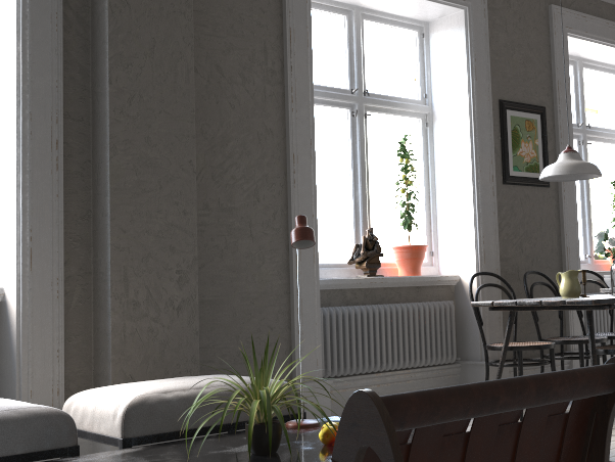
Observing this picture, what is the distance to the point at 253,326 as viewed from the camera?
199 inches

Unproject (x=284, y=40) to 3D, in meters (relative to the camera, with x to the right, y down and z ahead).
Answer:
(-0.13, -1.12, 5.32)

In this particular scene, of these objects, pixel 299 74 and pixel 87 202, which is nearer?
pixel 87 202

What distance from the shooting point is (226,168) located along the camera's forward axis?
503 centimetres

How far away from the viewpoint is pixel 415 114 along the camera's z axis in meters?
6.46

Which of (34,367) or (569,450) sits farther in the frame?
(34,367)

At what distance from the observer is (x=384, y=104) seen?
6252mm

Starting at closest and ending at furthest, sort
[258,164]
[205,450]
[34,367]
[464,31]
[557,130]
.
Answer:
[205,450], [34,367], [258,164], [464,31], [557,130]

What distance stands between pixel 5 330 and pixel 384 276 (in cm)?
259

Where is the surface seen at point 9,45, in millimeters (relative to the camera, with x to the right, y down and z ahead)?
(-1421, -892, 4473)

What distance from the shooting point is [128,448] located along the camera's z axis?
3410mm

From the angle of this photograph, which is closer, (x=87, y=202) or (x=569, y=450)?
(x=569, y=450)

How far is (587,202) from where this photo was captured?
7560 millimetres

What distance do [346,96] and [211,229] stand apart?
162cm

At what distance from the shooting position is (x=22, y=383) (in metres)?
4.29

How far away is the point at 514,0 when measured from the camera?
661cm

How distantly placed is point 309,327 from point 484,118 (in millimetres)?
2097

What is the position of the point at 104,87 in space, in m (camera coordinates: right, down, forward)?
(-0.98, -0.70, 4.48)

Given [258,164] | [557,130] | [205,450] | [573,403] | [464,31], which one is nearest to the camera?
[573,403]

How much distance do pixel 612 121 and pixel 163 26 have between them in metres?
10.9

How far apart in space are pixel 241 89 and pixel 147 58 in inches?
27.5

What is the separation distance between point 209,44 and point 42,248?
146cm

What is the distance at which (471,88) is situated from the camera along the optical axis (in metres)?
6.22
